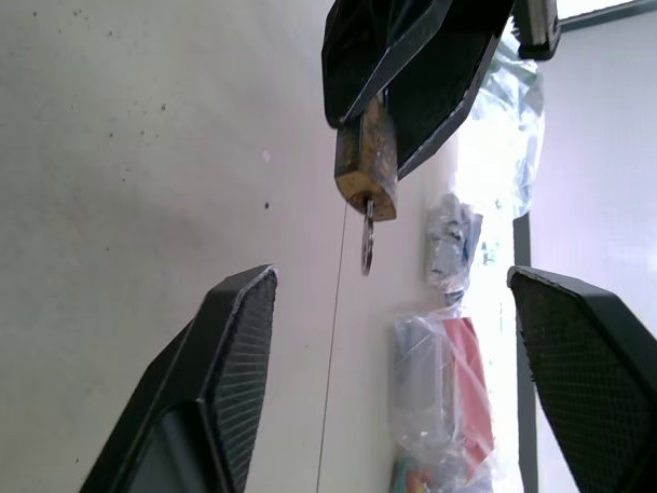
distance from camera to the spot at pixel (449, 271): 46 cm
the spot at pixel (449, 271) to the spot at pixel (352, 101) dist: 38 cm
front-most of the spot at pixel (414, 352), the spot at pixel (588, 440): the spot at pixel (588, 440)
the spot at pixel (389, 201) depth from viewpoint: 11 cm
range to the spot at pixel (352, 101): 10 cm
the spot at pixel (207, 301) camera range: 8 cm
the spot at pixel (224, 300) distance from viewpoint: 7 cm
